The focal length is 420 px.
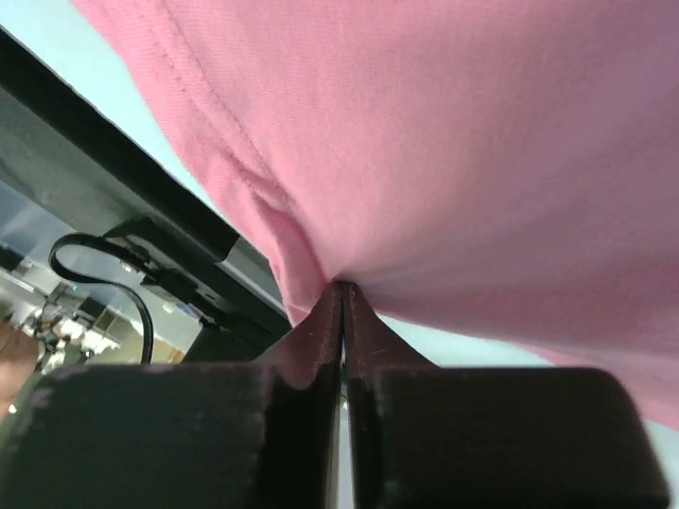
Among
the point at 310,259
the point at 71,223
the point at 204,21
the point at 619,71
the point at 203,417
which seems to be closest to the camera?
the point at 203,417

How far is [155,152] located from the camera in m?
0.140

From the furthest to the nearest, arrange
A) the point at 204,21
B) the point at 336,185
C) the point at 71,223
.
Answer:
1. the point at 71,223
2. the point at 336,185
3. the point at 204,21

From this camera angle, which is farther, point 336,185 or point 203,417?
point 336,185

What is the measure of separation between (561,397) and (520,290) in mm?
99

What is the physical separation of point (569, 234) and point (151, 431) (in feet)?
0.326

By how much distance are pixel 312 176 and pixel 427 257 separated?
41 millimetres

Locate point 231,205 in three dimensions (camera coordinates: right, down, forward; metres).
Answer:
(-0.036, -0.017, 0.132)

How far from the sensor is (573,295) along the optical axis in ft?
0.382

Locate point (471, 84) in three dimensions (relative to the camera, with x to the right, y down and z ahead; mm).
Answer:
(24, -32, 77)

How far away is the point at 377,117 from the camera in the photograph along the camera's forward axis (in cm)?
9.2

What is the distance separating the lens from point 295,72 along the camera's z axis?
0.091 metres

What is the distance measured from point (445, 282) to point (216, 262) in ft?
0.361

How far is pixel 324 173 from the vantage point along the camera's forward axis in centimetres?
11.3

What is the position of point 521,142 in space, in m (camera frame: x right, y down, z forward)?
(0.036, -0.023, 0.084)

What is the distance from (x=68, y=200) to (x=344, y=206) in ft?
0.549

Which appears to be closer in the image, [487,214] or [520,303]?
[487,214]

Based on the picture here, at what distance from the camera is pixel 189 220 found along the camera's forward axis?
0.178m

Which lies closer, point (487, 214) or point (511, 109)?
point (511, 109)

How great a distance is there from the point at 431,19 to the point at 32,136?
171 millimetres

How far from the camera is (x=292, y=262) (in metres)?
0.144

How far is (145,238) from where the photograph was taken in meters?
0.189

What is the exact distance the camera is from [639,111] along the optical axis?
7.0 centimetres
